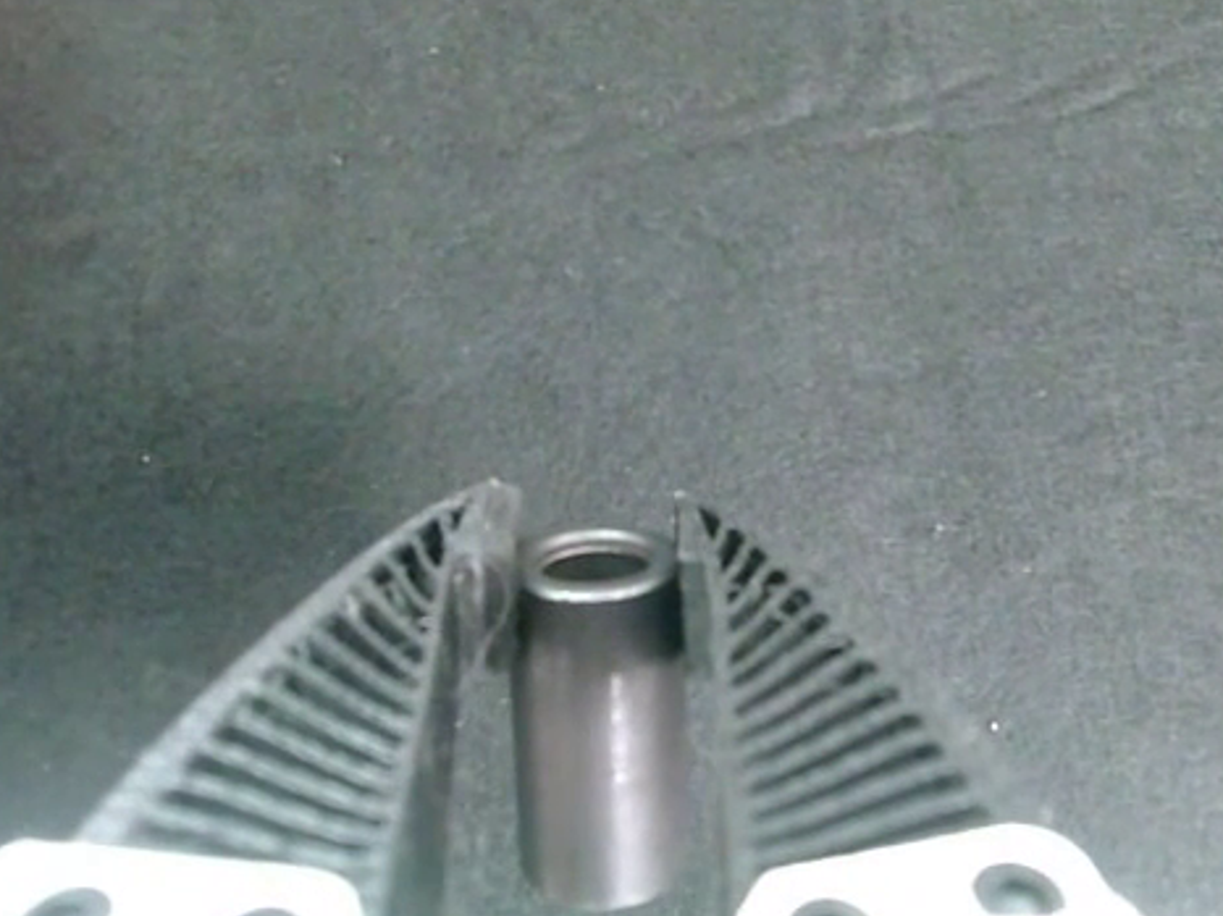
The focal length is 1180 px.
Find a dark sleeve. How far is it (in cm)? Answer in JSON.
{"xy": [594, 723], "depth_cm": 12.6}
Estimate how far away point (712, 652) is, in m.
0.11
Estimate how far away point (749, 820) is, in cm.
8.8
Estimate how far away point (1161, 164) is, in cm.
22.7
